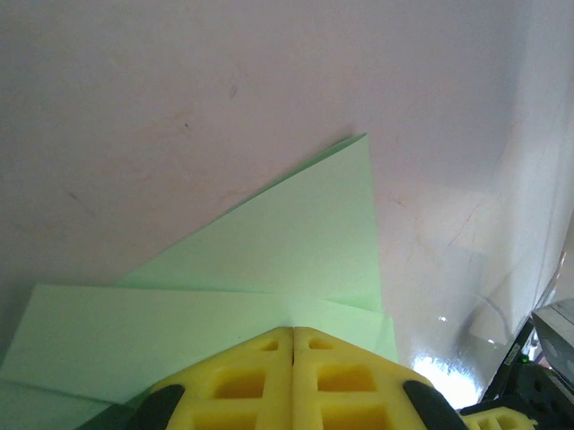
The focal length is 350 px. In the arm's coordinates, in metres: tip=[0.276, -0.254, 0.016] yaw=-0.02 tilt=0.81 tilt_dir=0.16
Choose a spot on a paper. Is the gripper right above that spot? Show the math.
Paper: pixel (300, 239)
Going straight down, the gripper lands at: (285, 340)
Gap right in the picture ≈ 0.005 m
Gap up in the picture ≈ 0.028 m
Picture right, in the arm's axes = (cos(yaw), sin(yaw)) = (cos(-0.02), sin(-0.02)) = (1.000, -0.020)
Picture up, in the arm's axes = (-sin(yaw), cos(yaw)) = (0.020, 1.000)
Move = gap right * picture right + gap up * picture up = 0.005 * (1.000, -0.020) + 0.028 * (0.020, 1.000) = (0.006, 0.028) m
New position = tip + move = (0.276, -0.254) + (0.006, 0.028) = (0.282, -0.226) m
Distance to move = sqrt(0.006^2 + 0.028^2) = 0.029 m
Lined up (within 0.02 m)? 0.029 >= 0.02, so no
